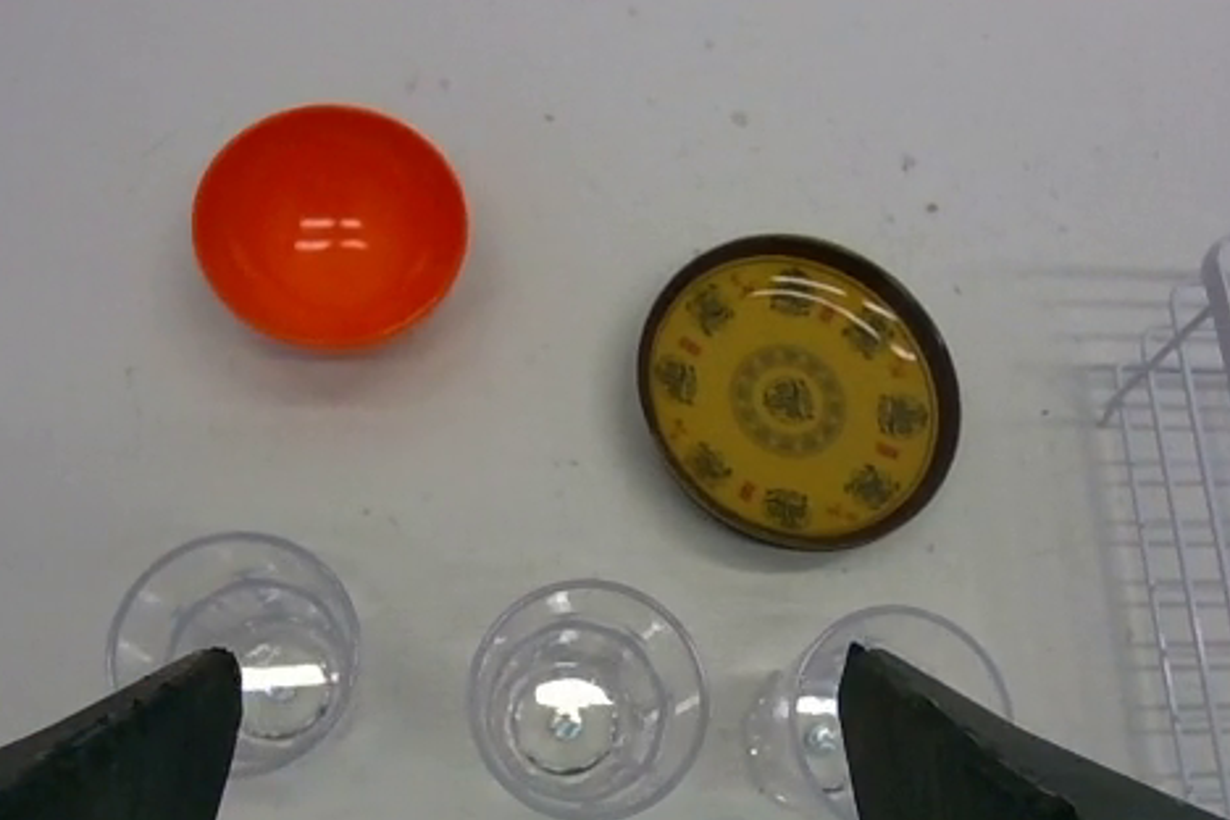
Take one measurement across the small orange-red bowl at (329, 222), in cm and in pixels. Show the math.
Real span ≈ 11.2 cm
Edges: (193, 229), (469, 229)
Span in pixels = 469 - 193 = 276 px
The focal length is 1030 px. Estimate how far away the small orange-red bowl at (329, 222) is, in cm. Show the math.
Depth = focal length × real span / span in pixels = 1030 × 11.2 / 276 = 41.8 cm
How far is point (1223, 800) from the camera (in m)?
0.46
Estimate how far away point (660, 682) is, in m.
0.44
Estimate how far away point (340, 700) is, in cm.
42.4
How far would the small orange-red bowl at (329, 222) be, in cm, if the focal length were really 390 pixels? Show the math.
Depth = focal length × real span / span in pixels = 390 × 11.2 / 276 = 15.8 cm
